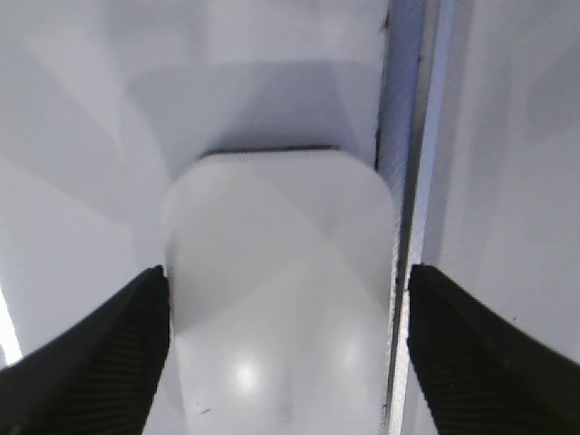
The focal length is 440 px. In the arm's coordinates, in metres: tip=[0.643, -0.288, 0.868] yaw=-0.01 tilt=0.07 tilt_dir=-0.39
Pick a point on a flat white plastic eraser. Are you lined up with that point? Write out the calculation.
Flat white plastic eraser: at (281, 291)
Going straight down, the gripper lands at: (286, 282)
Offset right in the image: about -0.002 m
Offset up in the image: about -0.003 m
Image right, in the arm's axes = (cos(yaw), sin(yaw)) = (cos(-0.01), sin(-0.01)) = (1.000, -0.010)
Image up, in the arm's axes = (-sin(yaw), cos(yaw)) = (0.010, 1.000)
Move = offset right * image right + offset up * image up = -0.002 * (1.000, -0.010) + (-0.003) * (0.010, 1.000) = (-0.002, -0.003) m
Target = tip + move = (0.643, -0.288) + (-0.002, -0.003) = (0.641, -0.291) m
Length of the move = sqrt((-0.002)^2 + (-0.003)^2) = 0.004 m
Lined up (within 0.02 m)? 0.004 < 0.02, so yes
